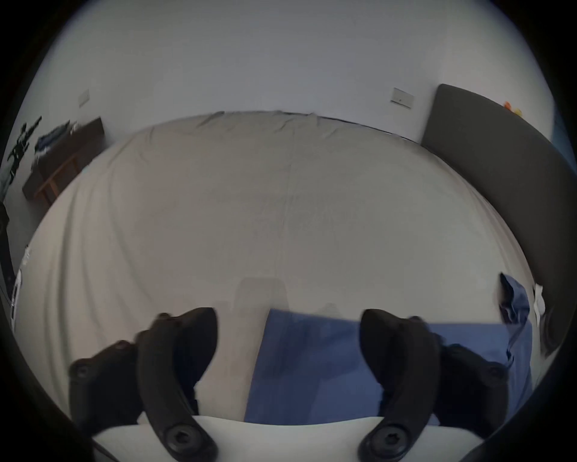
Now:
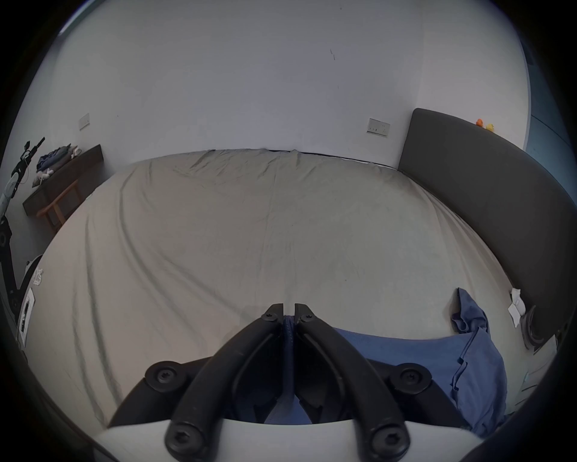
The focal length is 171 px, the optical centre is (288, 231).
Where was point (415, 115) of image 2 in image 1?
[440, 90]
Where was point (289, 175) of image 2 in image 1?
[310, 133]
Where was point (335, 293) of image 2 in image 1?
[389, 265]
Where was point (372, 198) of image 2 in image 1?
[405, 164]
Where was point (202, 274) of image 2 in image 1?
[197, 235]
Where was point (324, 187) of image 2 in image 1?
[352, 146]
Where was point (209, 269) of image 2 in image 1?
[208, 227]
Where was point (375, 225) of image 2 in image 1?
[415, 191]
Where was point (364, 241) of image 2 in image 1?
[408, 205]
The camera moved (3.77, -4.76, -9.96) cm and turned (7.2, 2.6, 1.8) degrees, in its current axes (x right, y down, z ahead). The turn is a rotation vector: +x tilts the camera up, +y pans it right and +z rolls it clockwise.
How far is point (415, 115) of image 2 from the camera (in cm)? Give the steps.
Match in image 1: (440, 90)
Lens distortion: too large to triangulate
Estimated depth ≈ 77.4 cm
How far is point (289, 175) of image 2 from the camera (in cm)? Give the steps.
Match in image 1: (310, 133)
Lens distortion: too large to triangulate
Estimated depth ≈ 67.6 cm
